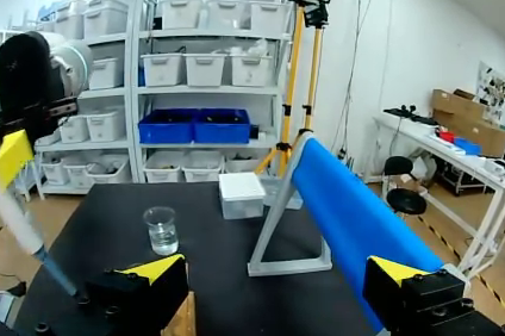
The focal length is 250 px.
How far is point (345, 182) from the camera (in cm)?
23.6
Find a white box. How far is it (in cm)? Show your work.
Position in the image: (242, 193)
Edge pixels: (220, 198), (265, 193)
Apparent size = √((265 − 220)² + (198 − 193)²) = 45 px
Actual size ≈ 10.9 cm
Depth = focal length × actual size ÷ apparent size = 250 × 10.9 ÷ 45 = 60.6 cm
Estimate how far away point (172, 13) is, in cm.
139.0
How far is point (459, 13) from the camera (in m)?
2.356
